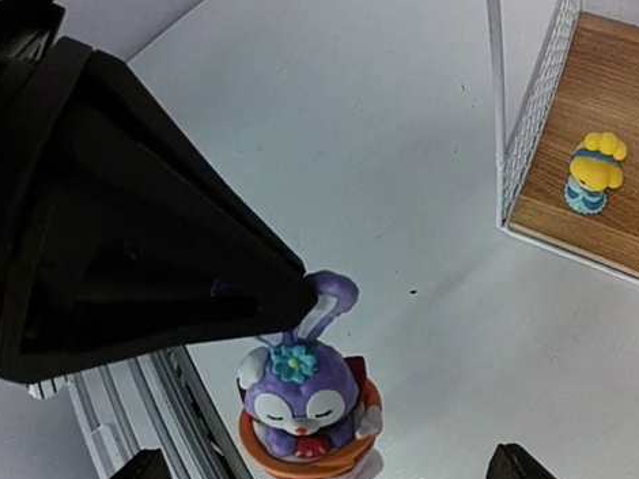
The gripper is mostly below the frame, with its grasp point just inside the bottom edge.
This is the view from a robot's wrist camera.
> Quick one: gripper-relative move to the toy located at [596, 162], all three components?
Right: 13.5 cm, up: 3.0 cm, forward: 14.1 cm.
